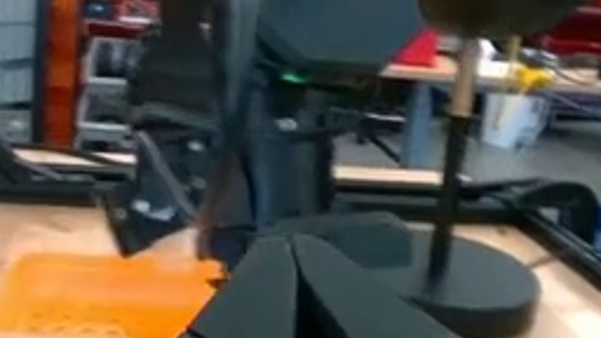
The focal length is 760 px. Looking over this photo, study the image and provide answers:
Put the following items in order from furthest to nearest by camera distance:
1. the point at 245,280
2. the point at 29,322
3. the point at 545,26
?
the point at 545,26
the point at 29,322
the point at 245,280

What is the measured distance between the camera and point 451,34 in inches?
21.92

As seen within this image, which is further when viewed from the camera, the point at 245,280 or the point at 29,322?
the point at 29,322

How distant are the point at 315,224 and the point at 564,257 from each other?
0.480m

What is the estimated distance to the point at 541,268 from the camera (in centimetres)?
73.0

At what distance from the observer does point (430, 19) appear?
1.807 ft

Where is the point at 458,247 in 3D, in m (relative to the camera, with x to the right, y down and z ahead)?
(0.135, 0.068, 0.685)

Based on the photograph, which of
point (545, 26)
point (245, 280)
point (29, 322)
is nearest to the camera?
point (245, 280)

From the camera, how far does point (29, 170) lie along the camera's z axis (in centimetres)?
73.7

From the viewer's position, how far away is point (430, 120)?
293.5 centimetres

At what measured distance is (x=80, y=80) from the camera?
334.0 cm

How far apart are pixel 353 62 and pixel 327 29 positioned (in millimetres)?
15

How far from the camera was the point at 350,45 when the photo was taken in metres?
0.279

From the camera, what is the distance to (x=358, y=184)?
0.860 meters

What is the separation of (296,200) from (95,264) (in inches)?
10.39

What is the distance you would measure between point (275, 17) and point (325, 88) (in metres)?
0.037

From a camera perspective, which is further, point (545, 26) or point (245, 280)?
point (545, 26)

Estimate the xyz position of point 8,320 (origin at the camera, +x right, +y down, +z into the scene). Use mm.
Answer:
(-190, 98, 477)

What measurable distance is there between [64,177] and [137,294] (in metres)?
0.256

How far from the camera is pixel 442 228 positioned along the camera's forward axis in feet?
2.056

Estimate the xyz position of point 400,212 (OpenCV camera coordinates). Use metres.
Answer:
(0.101, 0.045, 0.815)
